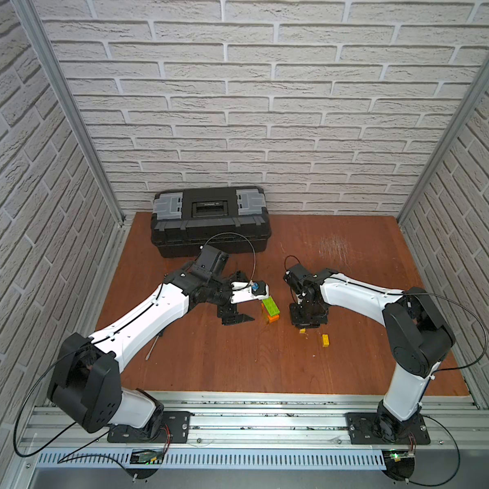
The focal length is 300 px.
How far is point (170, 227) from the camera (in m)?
0.97
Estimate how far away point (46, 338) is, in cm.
82.2
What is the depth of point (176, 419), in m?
0.76
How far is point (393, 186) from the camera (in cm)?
114.4
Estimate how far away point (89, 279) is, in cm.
104.6
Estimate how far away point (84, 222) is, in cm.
100.8
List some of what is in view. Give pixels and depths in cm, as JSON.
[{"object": "black plastic toolbox", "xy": [223, 219], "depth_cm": 98.3}]
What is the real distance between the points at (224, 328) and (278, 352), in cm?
18.3
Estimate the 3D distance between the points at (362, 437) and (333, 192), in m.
0.82
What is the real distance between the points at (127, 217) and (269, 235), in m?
0.63
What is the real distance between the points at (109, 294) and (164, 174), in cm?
47.4
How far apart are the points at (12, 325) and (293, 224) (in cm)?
95.6
